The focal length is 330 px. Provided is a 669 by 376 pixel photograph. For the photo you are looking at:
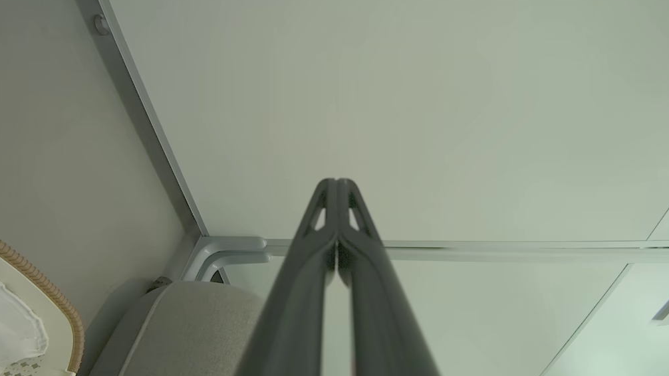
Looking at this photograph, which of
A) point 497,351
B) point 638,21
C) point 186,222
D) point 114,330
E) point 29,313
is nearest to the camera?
point 29,313

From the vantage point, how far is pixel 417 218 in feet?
2.496

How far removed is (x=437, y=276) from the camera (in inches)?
33.77

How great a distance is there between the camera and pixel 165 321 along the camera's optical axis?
0.594m

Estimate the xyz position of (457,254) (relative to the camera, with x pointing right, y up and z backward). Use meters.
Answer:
(0.300, -0.159, -0.800)

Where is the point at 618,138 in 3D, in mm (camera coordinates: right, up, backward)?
(522, 91, -584)

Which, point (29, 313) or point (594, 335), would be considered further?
point (594, 335)

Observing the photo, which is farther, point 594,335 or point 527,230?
point 594,335

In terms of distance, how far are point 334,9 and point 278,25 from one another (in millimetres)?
96

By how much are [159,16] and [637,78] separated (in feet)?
2.633

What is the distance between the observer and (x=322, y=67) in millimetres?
557

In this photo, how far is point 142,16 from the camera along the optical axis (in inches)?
20.61

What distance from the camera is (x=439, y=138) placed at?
2.047ft

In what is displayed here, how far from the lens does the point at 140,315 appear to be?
615 millimetres

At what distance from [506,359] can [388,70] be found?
1.056 m

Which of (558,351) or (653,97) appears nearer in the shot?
(653,97)

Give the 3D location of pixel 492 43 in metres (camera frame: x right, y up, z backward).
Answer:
(0.251, 0.230, -0.503)

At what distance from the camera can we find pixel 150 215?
0.759 metres

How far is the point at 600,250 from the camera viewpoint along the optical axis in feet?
2.469

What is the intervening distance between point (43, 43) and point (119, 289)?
0.477m

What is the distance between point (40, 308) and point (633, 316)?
130.6 cm

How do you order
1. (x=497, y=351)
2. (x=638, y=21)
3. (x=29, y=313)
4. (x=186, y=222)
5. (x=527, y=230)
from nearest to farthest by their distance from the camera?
(x=29, y=313) → (x=638, y=21) → (x=527, y=230) → (x=186, y=222) → (x=497, y=351)

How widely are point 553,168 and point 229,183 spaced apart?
683mm
